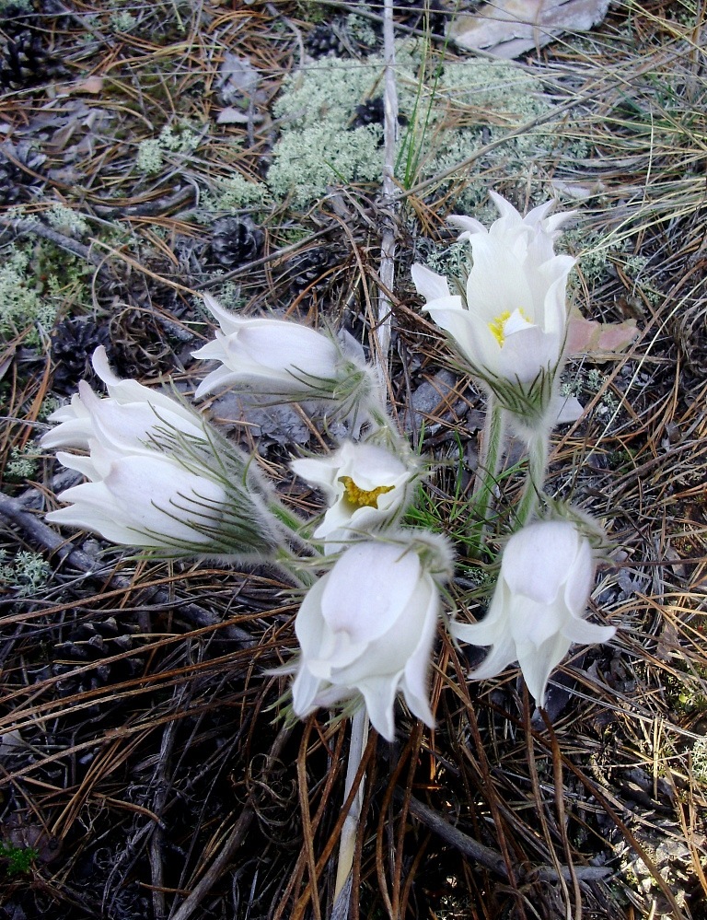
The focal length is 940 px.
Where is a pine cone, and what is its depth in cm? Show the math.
Location: (75, 352)
Edge pixels: (60, 392), (87, 320)
Size in the image = sqrt((87 - 60)^2 + (392 - 320)^2) = 77 px
Actual size: about 3.2 cm
Distance from the camera = focal length * actual size / size in the image = 940 * 3.2 / 77 = 39.1 cm
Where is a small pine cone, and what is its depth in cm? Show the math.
Location: (96, 654)
Edge pixels: (55, 676), (134, 636)
Size in the image = sqrt((134 - 55)^2 + (676 - 636)^2) = 89 px
Actual size: about 3.0 cm
Distance from the camera = focal length * actual size / size in the image = 940 * 3.0 / 89 = 31.7 cm
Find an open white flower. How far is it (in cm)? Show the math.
Location: (506, 303)
Edge pixels: (499, 196), (514, 410)
Size in the image = sqrt((514 - 499)^2 + (410 - 196)^2) = 215 px
Actual size: about 6.0 cm
Distance from the camera = focal length * actual size / size in the image = 940 * 6.0 / 215 = 26.2 cm
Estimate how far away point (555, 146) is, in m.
0.43
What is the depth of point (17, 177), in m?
0.44
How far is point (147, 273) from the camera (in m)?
0.40
